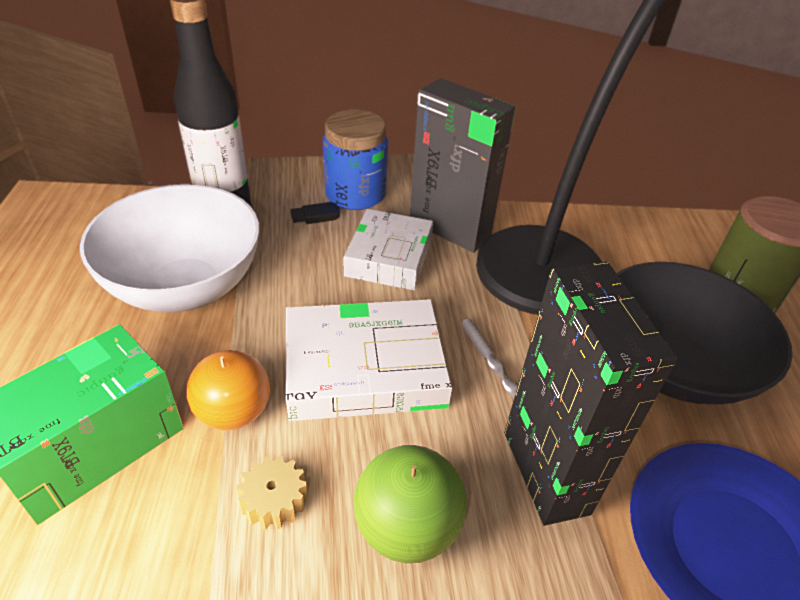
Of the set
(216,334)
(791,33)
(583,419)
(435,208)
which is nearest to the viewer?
(583,419)

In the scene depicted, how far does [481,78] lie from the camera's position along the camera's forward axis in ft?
9.235

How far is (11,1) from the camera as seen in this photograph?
3.187 metres

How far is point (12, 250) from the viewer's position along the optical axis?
657mm

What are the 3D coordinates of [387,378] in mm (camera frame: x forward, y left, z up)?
(519, 10, -65)

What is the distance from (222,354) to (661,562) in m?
0.356

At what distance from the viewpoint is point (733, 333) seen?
23.42 inches

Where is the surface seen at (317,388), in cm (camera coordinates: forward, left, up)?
(50.9, 6.7, -7.2)

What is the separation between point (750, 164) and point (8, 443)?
2617 mm

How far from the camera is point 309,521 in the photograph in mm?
459

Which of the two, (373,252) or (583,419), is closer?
(583,419)

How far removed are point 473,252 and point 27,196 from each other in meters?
0.515

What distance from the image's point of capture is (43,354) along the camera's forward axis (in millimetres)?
560

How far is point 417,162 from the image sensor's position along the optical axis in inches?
26.11

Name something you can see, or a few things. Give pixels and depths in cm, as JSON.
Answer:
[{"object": "box", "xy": [364, 360], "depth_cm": 53.2}]

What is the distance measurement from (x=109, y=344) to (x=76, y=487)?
105 mm

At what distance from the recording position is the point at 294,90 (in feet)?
8.682

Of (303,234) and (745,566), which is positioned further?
(303,234)
